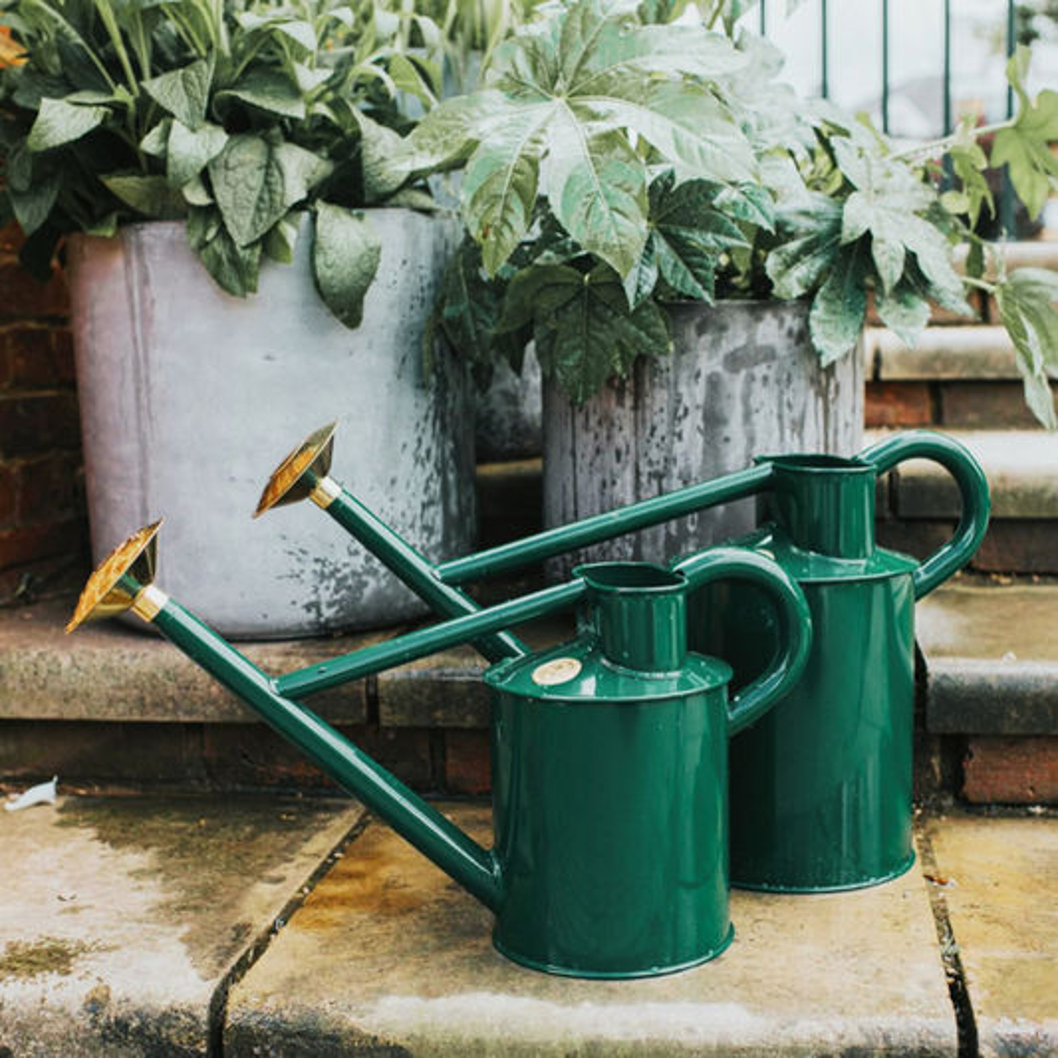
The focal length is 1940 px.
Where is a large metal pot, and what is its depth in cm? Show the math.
Position in the image: (253, 405)
Opposite edges: (70, 266), (443, 556)
Span in pixels = sqrt((443 - 70)^2 + (556 - 266)^2) = 472 px
Real span: about 43.2 cm
Distance = focal length * real span / span in pixels = 1940 * 43.2 / 472 = 177.6 cm
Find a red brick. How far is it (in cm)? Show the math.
Position in the image: (296, 771)
Opposite edges: (205, 757), (429, 755)
Span in pixels = sqrt((429 - 205)^2 + (757 - 755)^2) = 224 px
Real span: about 20.3 cm
Distance = focal length * real span / span in pixels = 1940 * 20.3 / 224 = 175.8 cm
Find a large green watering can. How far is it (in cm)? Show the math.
Position in the image: (556, 755)
Opposite edges: (80, 600), (723, 808)
Span in pixels = sqrt((723 - 80)^2 + (808 - 600)^2) = 676 px
Real span: about 48.2 cm
Distance = focal length * real span / span in pixels = 1940 * 48.2 / 676 = 138.3 cm
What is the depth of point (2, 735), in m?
1.80
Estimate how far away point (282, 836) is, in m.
1.65
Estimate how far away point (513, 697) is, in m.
1.38
